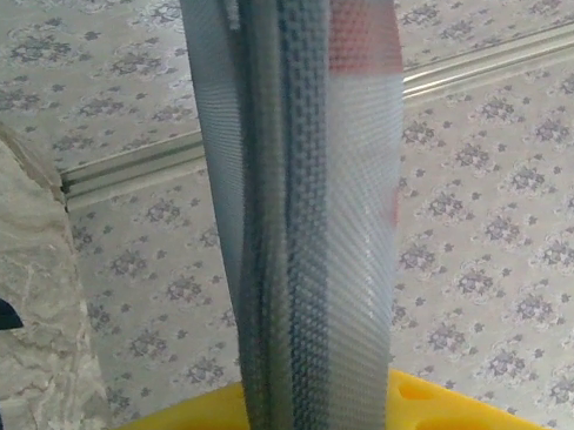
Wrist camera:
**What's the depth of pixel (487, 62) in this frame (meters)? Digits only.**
0.717

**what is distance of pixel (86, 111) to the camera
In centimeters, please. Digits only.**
56.2

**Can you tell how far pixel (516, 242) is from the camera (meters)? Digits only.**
0.680

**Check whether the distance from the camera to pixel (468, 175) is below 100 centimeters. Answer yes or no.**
yes

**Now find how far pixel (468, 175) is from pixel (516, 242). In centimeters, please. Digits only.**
12.5

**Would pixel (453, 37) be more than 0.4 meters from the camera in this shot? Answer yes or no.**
yes

